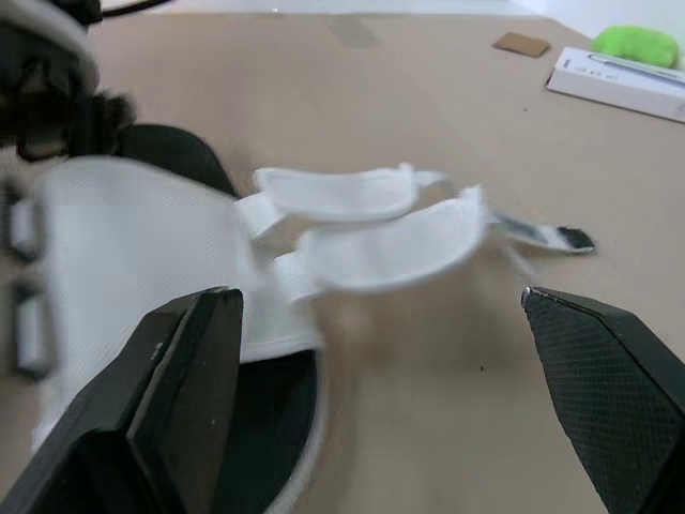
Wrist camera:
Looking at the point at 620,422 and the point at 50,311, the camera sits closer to the point at 620,422.
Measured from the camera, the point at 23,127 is 17 centimeters away.
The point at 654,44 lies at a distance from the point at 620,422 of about 64 centimeters.
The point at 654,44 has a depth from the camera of 52 centimeters.
